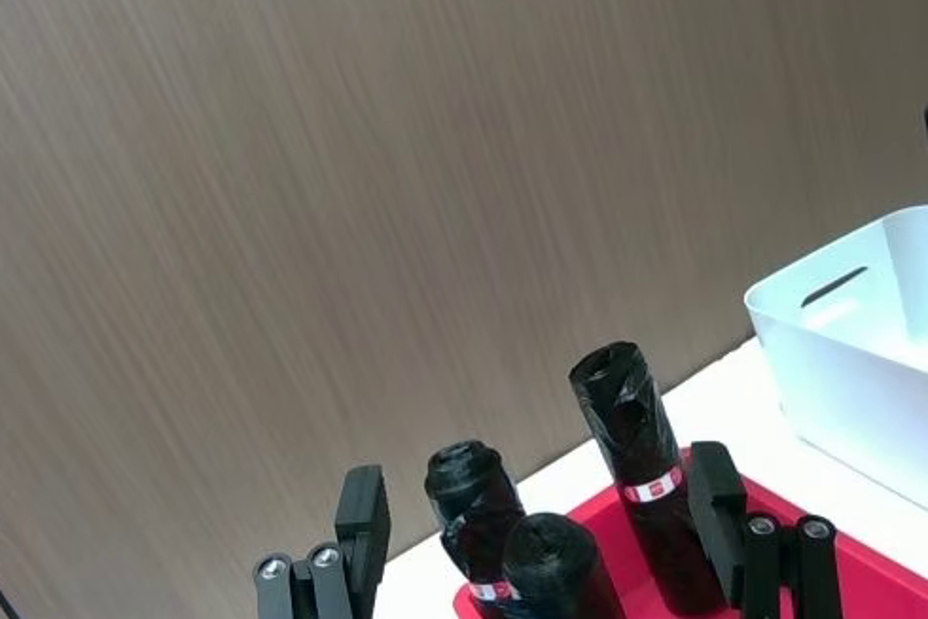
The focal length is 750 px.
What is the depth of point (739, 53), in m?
0.665
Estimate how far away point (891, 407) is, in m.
0.442
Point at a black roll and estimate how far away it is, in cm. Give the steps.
Position in the image: (610, 381)
Endpoints: (598, 349), (707, 611)
Apparent span = sqrt((707 - 598)^2 + (611 - 349)^2) = 284 px
Actual span: about 16.3 cm
Distance from the camera = focal length * actual span / apparent span = 750 * 16.3 / 284 = 43.0 cm
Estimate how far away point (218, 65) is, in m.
0.482
